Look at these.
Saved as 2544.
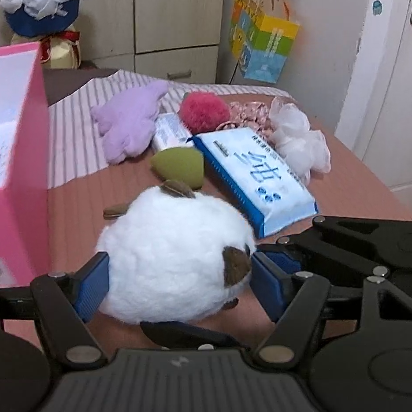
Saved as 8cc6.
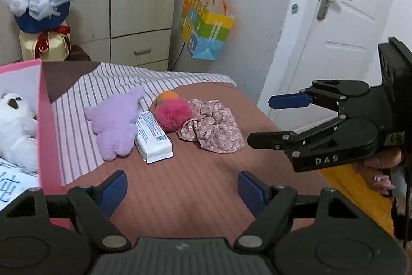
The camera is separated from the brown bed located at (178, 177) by 30 cm.
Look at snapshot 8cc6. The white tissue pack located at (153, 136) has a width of 4 cm.
